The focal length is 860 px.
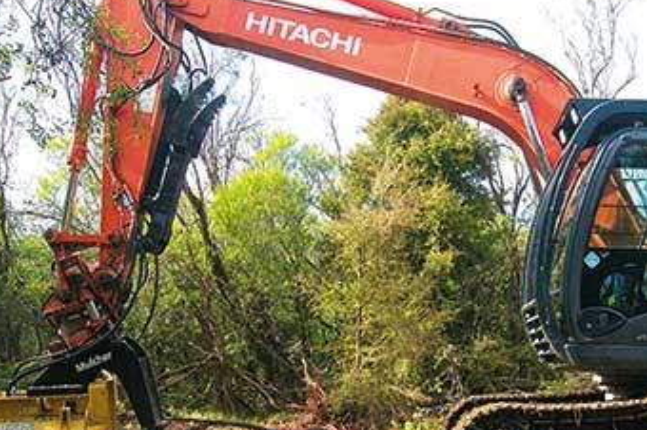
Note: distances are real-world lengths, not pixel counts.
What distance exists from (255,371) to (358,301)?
2.67 metres

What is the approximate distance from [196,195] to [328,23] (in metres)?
10.1

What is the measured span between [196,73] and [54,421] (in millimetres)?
3219

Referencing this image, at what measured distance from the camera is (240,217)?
18.0 metres

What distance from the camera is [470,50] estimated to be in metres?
7.41

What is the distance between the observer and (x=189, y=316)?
50.8 feet

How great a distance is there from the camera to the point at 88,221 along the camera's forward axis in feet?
60.0

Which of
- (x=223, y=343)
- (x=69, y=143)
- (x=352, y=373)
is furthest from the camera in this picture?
(x=223, y=343)

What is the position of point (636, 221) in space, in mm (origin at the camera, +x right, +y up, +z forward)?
(2176, -44, 5843)

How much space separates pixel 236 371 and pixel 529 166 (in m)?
8.02

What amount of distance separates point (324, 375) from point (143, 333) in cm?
279

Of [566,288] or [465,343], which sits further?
[465,343]

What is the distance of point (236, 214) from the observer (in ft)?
59.4

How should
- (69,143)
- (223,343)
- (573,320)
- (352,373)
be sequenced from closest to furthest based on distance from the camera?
(573,320)
(69,143)
(352,373)
(223,343)

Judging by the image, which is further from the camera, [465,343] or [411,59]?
[465,343]

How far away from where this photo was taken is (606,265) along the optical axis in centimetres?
585

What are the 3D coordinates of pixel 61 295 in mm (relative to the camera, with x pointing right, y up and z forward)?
(-2200, -699, 7490)

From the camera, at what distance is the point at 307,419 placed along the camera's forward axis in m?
11.5

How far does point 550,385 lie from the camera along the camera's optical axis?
14.7 m

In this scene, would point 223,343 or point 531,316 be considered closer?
point 531,316

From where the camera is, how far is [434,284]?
1472 centimetres

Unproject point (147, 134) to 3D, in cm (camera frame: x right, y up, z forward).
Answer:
(-148, 67, 760)

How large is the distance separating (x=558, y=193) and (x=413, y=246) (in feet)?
33.8
